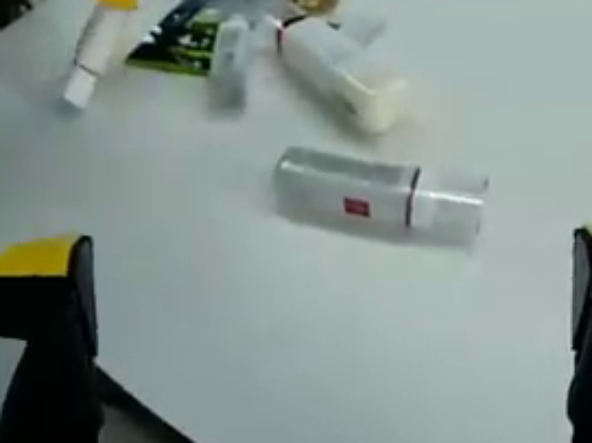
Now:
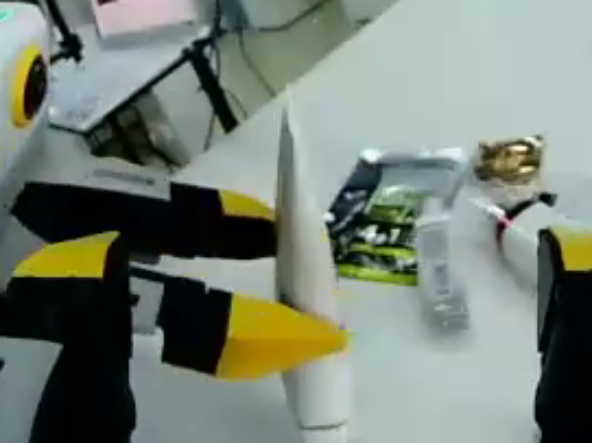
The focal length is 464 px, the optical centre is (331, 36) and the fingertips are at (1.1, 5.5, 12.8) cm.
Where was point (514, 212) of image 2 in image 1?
[289, 22]
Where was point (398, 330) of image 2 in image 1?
[187, 105]
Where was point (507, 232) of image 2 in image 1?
[284, 38]
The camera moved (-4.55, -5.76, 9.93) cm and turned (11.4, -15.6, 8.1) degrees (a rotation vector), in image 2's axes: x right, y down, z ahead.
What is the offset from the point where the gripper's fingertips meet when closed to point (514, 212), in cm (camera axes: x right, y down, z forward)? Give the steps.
Match in image 1: (289, 22)
Lens distortion: too large to triangulate
Depth by eye ~ 27.5 cm
Right of the camera ~ 12.2 cm
Down from the camera ~ 11.7 cm
Offset = (right, down, depth) - fingertips = (12.2, 11.7, 27.5) - (1.1, 5.5, 12.8) = (11.1, 6.2, 14.7) cm
Is that point where the fingertips would close? no
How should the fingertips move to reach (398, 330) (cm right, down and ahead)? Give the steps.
Match in image 1: (187, 105)
Lens distortion: too large to triangulate
Depth by eye ~ 26.1 cm
Right of the camera ~ 4.5 cm
Down from the camera ~ 19.6 cm
Offset = (right, down, depth) - fingertips = (4.5, 19.6, 26.1) - (1.1, 5.5, 12.8) = (3.4, 14.1, 13.3) cm
Is that point where the fingertips would close? no
